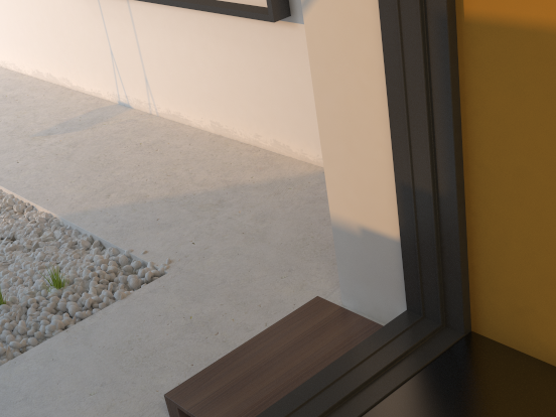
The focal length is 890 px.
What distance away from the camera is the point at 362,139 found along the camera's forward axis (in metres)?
2.88

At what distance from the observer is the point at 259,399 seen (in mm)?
2755

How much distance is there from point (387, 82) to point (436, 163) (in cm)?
28

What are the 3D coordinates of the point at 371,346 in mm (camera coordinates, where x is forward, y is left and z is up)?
(2847, -301, -447)

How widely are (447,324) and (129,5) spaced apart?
3112 mm

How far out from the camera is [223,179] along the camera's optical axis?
14.8ft

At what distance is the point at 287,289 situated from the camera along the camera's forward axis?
11.5 feet

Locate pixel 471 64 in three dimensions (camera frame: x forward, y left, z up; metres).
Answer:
(2.42, -0.52, 0.38)

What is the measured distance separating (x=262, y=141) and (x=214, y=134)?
42 centimetres

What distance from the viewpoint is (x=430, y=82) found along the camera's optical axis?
251 centimetres

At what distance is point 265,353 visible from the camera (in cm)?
297

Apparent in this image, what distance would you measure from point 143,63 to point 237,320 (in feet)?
8.04

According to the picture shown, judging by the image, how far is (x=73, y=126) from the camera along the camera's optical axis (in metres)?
5.53

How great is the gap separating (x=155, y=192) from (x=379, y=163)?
73.8 inches

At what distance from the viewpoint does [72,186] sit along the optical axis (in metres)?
4.71

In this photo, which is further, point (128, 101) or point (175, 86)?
point (128, 101)

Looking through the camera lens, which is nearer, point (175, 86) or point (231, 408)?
point (231, 408)

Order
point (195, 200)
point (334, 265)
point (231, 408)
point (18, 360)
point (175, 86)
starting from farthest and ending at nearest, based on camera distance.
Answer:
point (175, 86), point (195, 200), point (334, 265), point (18, 360), point (231, 408)

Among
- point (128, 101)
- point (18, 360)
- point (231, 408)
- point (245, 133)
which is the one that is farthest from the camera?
point (128, 101)

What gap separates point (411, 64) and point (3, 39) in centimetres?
491

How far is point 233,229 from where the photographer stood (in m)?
4.01

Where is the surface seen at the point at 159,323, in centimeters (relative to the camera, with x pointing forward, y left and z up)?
(341, 46, -45)

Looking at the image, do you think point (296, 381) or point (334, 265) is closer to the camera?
point (296, 381)
